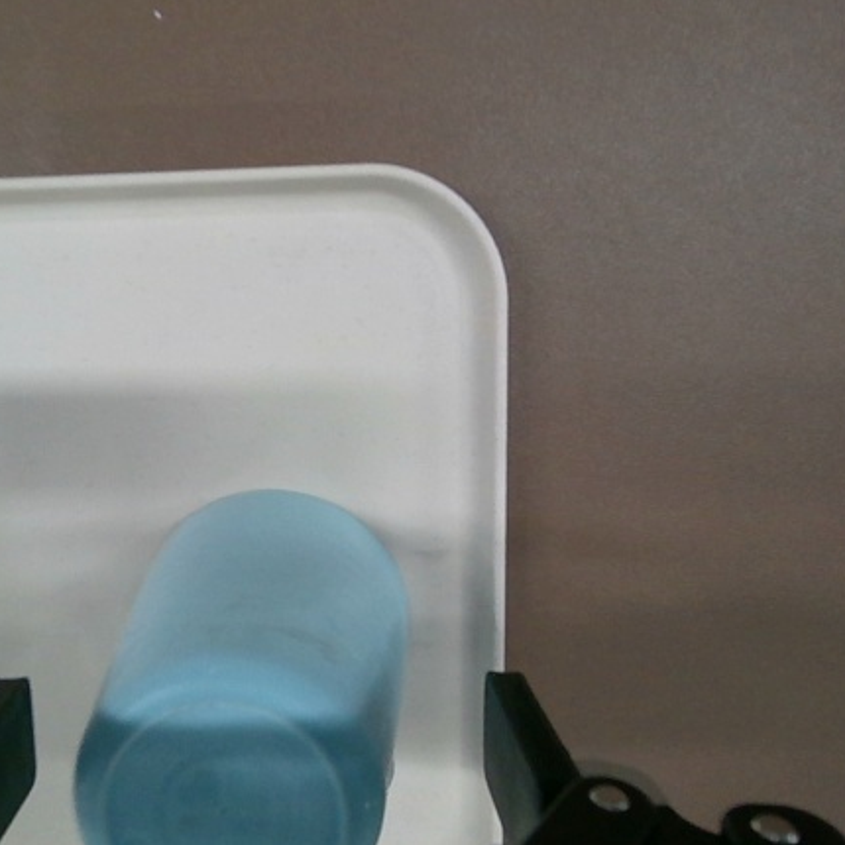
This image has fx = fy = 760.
The light blue cup at column 236, row 747 stays put while the tray at column 26, row 372 is moved to it. Is that move closer to the camera or farther from the camera?
Closer
Which sideways direction should the gripper take to stay clear of the tray at column 26, row 372?
Right
Compared to the light blue cup at column 236, row 747, is the tray at column 26, row 372 more to the left or to the right in this photo?
Left
which way does the light blue cup at column 236, row 747 move in the image to get to the tray at column 26, row 372, up or down?
Up
